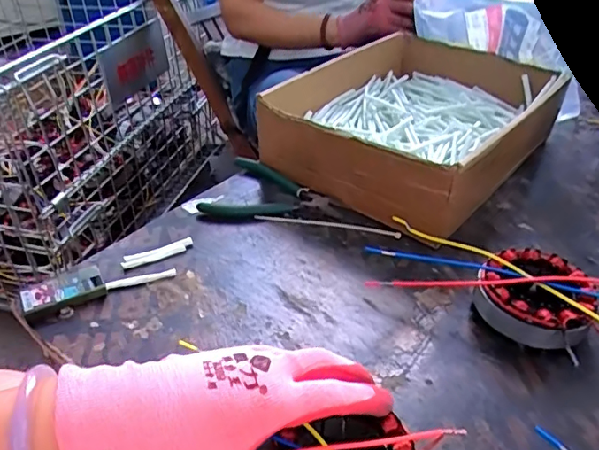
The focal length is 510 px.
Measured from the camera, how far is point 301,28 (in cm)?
105.6

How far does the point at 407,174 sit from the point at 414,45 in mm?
347

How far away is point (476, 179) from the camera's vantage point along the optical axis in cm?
49.8

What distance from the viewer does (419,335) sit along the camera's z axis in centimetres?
41.8

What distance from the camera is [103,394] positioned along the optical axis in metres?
0.252

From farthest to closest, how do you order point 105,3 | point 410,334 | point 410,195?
point 105,3, point 410,195, point 410,334

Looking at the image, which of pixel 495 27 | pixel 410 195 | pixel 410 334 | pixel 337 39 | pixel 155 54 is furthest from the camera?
pixel 155 54

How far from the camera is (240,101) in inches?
42.39

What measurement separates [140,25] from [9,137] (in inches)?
15.72

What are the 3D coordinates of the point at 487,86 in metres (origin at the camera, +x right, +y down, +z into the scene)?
(0.256, -0.188, 0.713)

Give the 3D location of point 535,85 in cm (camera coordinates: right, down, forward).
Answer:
(29.5, -17.5, 66.0)

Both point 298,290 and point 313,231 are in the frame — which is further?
point 313,231

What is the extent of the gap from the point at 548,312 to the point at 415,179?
15.8 centimetres

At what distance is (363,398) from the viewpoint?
0.976 feet

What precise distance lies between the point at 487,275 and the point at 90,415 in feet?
1.034

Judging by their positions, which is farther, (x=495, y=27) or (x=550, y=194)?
(x=495, y=27)

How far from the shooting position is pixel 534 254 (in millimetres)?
447

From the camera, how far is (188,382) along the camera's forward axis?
10.47 inches

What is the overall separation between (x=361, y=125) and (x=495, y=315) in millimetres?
300

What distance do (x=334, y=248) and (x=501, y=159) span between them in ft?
0.648

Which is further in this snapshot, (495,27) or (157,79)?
(157,79)

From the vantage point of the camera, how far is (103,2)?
1.424 meters

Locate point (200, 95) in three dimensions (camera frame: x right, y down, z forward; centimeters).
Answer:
(-26.9, -35.2, 137.7)
